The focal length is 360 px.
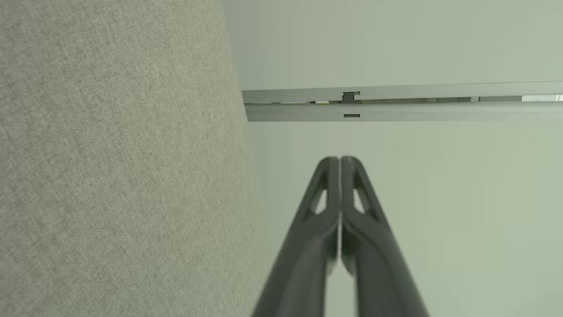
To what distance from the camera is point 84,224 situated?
0.20m

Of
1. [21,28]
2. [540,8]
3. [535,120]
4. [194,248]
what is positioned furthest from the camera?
[535,120]

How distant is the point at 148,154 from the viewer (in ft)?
0.83

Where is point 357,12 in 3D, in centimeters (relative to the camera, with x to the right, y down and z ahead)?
(14.1, -26.9, 62.9)

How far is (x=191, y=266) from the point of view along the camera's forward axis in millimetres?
306

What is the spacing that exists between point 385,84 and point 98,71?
581mm

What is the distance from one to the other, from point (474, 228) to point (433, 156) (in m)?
0.24

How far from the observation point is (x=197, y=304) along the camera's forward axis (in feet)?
1.03

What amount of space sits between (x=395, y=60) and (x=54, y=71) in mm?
601

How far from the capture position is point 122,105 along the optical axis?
0.23 m

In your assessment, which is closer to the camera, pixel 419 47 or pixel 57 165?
pixel 57 165

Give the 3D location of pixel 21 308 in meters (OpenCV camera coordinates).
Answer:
(-0.115, 0.067, 0.170)

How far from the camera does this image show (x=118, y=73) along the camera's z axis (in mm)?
225

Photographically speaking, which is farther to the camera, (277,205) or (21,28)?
(277,205)

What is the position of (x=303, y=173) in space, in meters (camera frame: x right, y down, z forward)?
(0.055, 0.034, 0.841)

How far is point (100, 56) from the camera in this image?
0.692 feet

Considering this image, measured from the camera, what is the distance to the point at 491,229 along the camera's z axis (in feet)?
2.69

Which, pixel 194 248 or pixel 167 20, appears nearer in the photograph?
pixel 167 20

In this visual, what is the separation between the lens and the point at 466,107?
696 millimetres

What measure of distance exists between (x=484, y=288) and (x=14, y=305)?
1064 mm

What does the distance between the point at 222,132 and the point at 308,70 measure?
383 mm

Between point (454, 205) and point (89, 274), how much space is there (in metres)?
0.79

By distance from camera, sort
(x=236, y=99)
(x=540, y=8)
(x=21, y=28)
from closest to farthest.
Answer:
(x=21, y=28) → (x=236, y=99) → (x=540, y=8)
